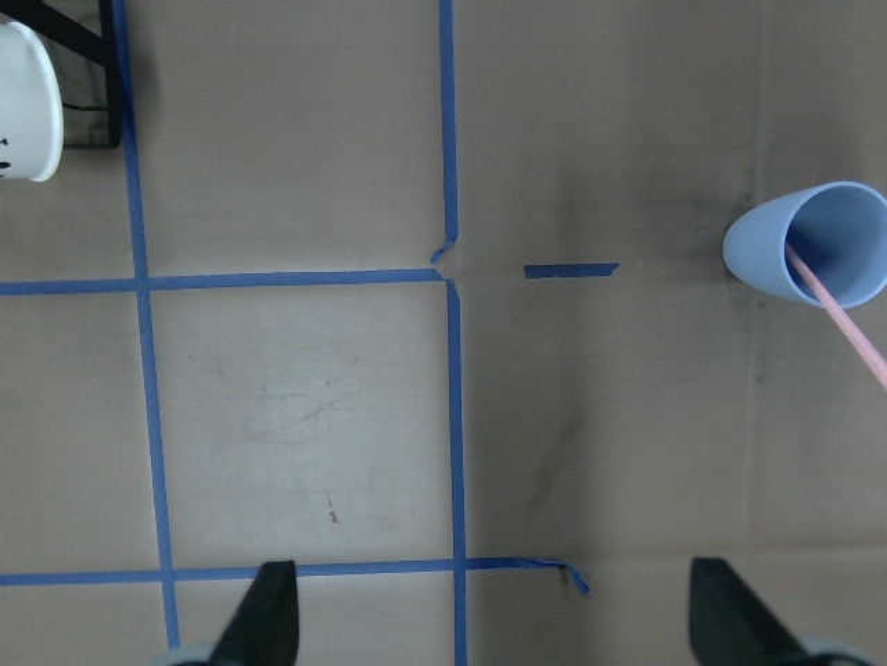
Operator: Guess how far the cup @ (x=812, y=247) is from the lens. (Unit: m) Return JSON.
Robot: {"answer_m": 0.473}
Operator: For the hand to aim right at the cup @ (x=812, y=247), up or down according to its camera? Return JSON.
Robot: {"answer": "up"}
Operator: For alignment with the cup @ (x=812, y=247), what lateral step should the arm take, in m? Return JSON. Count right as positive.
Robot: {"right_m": 0.257}
